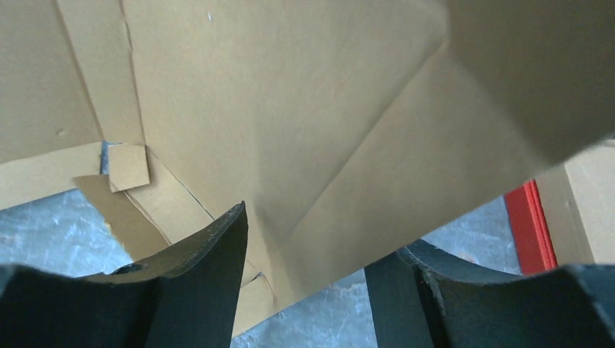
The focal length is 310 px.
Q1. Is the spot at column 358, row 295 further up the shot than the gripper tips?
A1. Nope

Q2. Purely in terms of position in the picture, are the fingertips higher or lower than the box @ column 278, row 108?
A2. Lower

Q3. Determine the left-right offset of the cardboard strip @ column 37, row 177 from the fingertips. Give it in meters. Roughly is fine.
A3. 0.18 metres left

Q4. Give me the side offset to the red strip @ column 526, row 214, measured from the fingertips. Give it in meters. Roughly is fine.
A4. 0.18 metres right

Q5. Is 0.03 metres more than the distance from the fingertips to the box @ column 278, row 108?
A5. Nope

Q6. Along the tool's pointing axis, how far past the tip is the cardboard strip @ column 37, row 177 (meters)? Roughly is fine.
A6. About 0.05 metres

